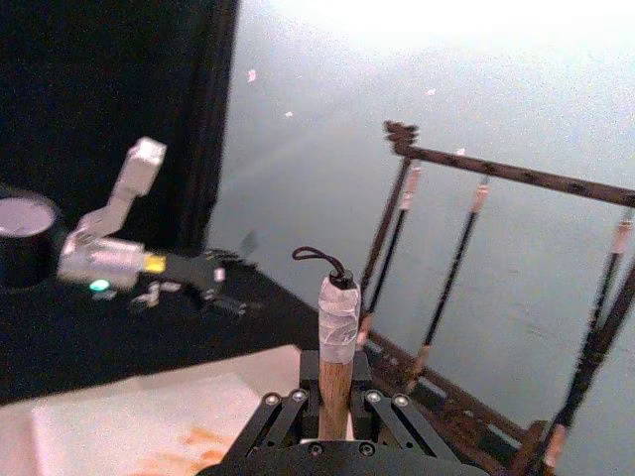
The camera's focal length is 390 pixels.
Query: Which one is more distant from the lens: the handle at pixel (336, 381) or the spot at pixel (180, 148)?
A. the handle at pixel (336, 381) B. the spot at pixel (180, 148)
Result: B
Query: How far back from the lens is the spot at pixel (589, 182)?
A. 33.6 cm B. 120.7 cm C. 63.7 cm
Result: A
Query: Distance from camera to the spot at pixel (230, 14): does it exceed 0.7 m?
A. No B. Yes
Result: B
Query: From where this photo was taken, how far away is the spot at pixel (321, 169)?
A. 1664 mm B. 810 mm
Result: B
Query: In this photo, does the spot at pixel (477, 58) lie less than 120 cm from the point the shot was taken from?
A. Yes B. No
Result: A
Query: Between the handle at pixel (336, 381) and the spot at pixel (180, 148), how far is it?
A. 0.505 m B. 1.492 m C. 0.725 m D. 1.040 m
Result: D
